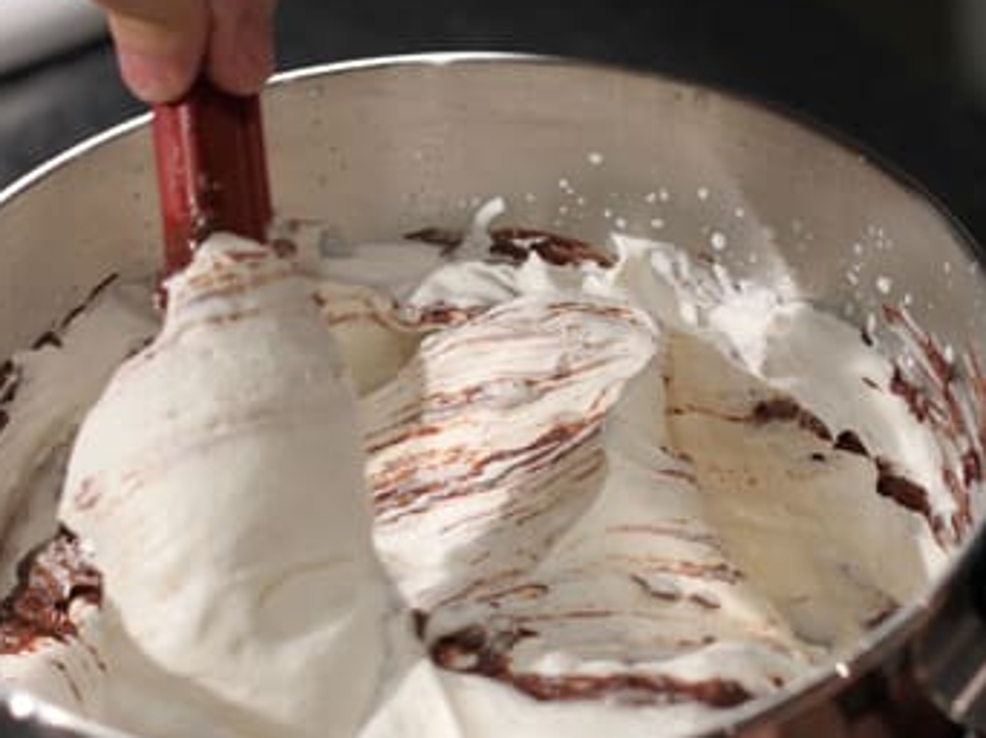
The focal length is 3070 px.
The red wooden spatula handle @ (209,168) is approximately 24mm in width.
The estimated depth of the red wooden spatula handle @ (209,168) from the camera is 664mm.
